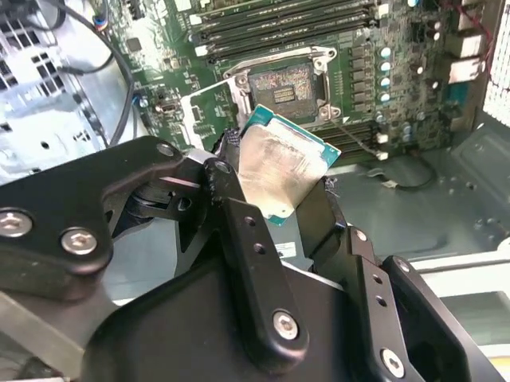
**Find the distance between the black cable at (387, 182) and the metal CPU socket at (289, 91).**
0.130 m

